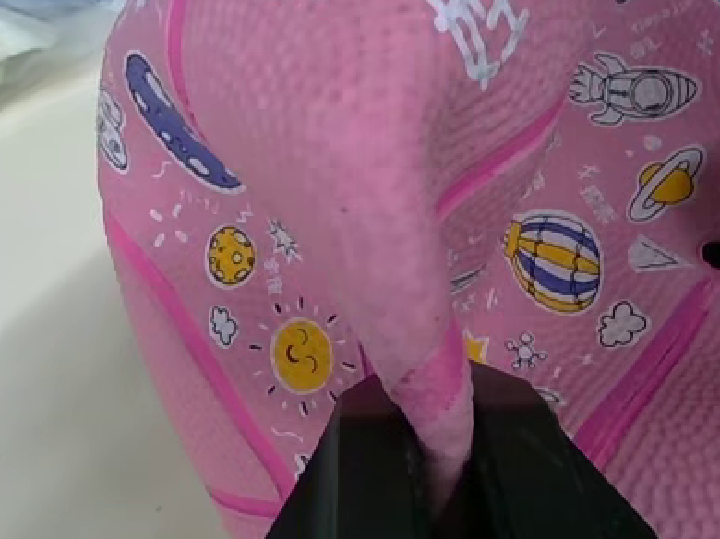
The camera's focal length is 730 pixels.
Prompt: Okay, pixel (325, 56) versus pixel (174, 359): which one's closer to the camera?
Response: pixel (325, 56)

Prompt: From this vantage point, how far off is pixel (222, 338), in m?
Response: ~0.133 m

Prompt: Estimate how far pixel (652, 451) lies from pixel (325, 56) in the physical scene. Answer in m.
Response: ~0.081 m

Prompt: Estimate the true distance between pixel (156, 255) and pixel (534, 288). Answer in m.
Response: ~0.078 m

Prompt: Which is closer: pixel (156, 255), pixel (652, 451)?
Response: pixel (652, 451)

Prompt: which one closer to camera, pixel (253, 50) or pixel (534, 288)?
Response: pixel (253, 50)

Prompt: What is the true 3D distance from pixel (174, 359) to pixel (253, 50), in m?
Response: ~0.081 m

